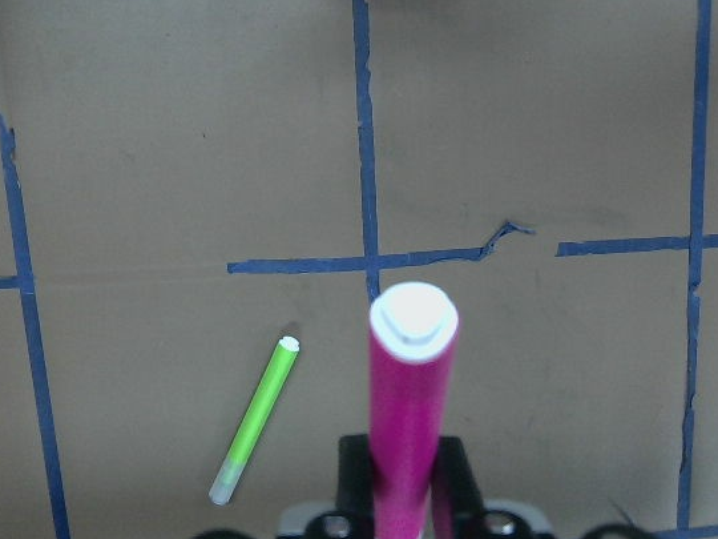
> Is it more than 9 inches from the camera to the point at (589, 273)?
Yes
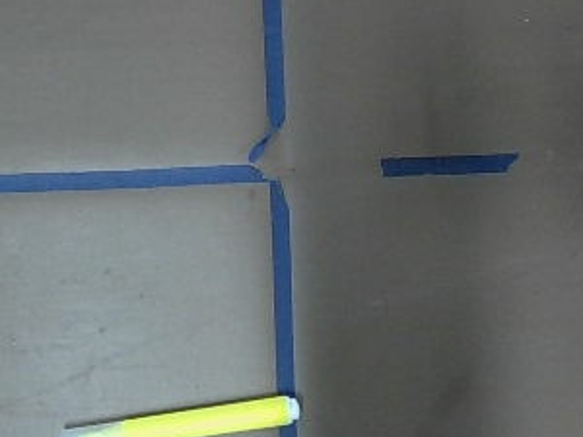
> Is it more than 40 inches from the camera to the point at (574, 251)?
No
